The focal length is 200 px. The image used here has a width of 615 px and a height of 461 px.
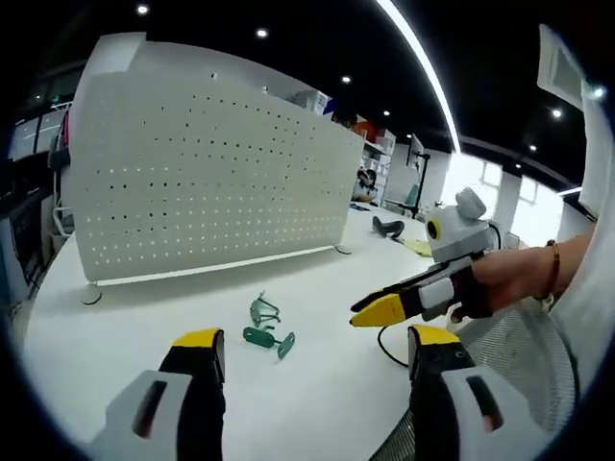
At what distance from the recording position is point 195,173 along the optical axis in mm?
301

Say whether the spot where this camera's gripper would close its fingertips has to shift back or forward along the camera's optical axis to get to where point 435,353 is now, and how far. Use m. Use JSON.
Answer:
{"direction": "back", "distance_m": 0.051}

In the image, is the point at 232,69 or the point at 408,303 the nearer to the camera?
the point at 408,303

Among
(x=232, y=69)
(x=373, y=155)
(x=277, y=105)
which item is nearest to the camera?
(x=277, y=105)

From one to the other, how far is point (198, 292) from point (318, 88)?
3.99 meters

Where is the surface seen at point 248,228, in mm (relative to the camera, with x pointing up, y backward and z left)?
(15, -423, 139)

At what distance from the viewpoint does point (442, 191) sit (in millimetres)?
4678

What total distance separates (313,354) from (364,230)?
2.704 ft

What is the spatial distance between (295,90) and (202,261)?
351.1cm

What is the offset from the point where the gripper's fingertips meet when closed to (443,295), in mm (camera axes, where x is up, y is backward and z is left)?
(-4, -26, -120)

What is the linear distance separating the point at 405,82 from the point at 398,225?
325.5cm

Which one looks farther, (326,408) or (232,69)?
(232,69)

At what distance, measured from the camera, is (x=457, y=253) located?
173 mm

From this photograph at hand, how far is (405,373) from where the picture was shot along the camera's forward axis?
22.6 cm

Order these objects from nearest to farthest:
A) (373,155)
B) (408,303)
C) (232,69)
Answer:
(408,303), (232,69), (373,155)

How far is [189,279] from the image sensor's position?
33.6cm

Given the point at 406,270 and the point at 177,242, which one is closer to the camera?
the point at 177,242

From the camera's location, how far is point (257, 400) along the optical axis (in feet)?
0.54

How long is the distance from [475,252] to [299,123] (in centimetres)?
41.5

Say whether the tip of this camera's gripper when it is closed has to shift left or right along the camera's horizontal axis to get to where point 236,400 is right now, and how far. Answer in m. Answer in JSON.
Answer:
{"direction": "left", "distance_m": 0.080}

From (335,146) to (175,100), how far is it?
410 millimetres

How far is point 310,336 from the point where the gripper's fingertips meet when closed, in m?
0.19

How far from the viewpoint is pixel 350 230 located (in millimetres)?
918

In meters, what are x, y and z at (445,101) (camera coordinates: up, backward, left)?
(2.022, -2.076, -1.997)

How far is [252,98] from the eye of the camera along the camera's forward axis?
12.23 inches

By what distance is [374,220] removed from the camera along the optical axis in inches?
37.11

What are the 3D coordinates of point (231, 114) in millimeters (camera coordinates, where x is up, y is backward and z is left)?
(218, -300, 148)
